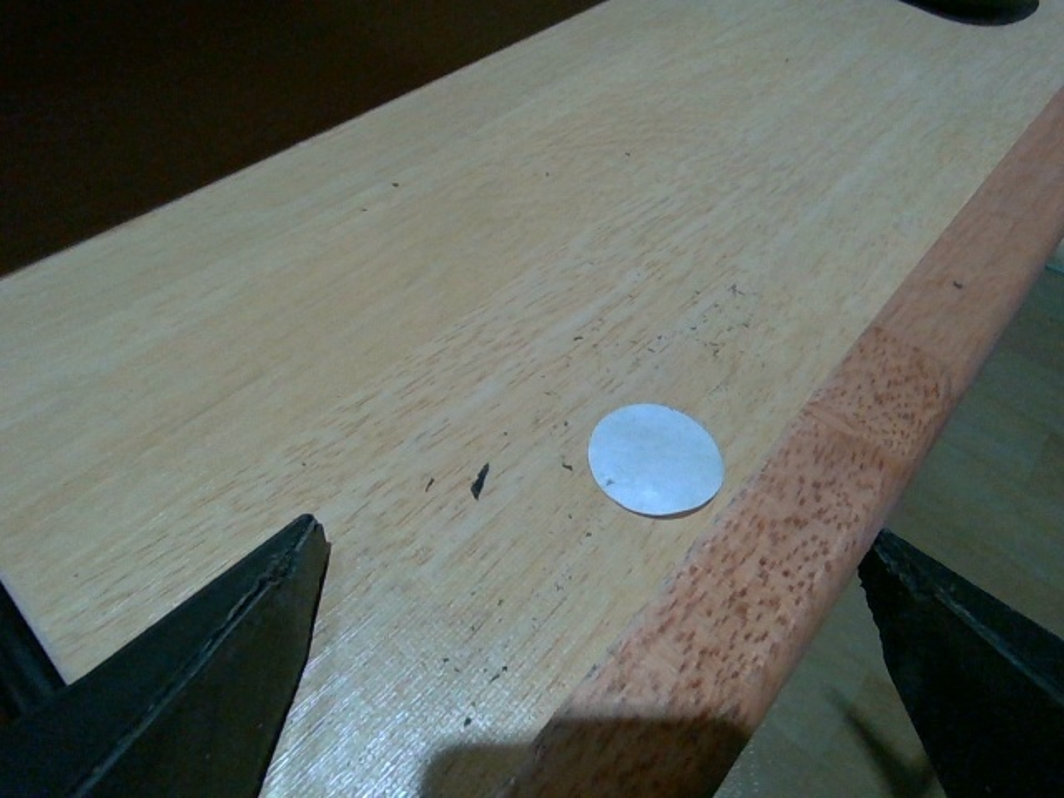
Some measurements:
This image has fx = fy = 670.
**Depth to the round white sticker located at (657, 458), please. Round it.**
Looking through the camera, the round white sticker located at (657, 458) is about 12 cm away.

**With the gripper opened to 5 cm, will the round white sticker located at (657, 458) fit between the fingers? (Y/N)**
Y

